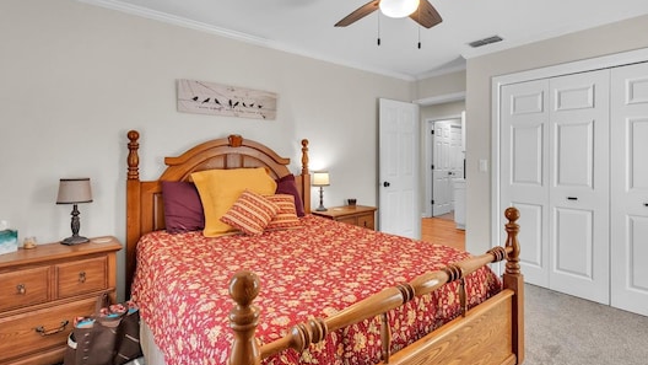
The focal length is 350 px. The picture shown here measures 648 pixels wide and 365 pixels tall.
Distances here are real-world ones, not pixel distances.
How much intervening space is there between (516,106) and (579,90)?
566mm

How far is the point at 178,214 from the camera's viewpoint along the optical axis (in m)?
2.70

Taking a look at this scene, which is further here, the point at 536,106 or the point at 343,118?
the point at 343,118

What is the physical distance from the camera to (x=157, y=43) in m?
2.88

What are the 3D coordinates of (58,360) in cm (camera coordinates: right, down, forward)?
(-160, 108, 223)

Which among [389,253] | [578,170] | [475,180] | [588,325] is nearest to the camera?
[389,253]

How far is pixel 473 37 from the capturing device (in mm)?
3266

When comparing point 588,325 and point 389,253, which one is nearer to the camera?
point 389,253

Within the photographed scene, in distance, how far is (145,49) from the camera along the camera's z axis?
2829 mm

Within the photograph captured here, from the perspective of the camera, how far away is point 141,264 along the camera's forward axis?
7.94ft

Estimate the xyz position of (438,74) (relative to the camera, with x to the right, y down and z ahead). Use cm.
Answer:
(156, -147, 455)

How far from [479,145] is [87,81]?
143 inches

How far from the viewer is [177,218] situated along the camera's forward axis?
2.69 meters

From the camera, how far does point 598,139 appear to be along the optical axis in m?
2.88

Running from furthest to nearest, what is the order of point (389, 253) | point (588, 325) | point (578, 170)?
1. point (578, 170)
2. point (588, 325)
3. point (389, 253)

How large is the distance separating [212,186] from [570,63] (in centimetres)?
332

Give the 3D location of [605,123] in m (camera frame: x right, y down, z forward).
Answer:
(2.44, -0.51, 2.83)

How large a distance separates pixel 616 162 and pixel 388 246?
224 centimetres

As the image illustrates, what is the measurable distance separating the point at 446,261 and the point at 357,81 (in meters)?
2.96

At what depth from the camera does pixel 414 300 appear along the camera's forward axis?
1473 mm

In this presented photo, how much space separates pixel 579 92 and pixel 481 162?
3.63ft

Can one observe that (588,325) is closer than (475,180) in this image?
Yes

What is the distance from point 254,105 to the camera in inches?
134
